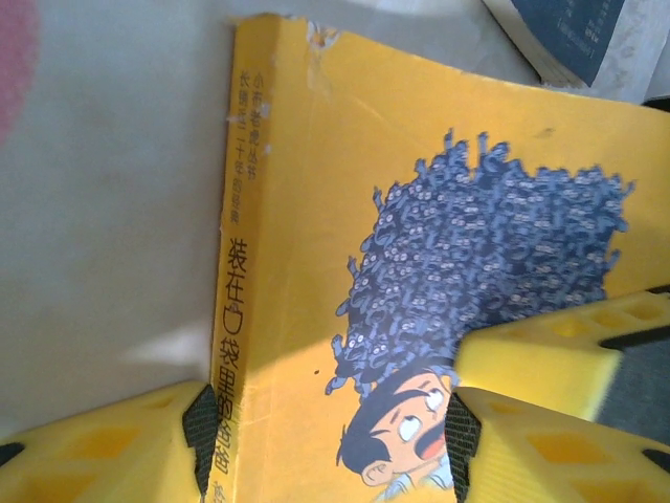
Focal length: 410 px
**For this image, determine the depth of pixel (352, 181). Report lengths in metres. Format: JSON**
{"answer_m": 0.085}

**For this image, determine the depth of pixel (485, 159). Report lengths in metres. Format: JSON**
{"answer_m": 0.105}

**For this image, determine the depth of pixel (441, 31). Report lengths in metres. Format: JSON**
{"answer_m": 0.119}

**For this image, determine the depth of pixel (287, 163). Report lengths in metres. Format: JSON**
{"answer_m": 0.075}

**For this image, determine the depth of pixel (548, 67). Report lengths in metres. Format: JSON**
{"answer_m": 0.165}

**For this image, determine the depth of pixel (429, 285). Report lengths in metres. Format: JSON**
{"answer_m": 0.110}

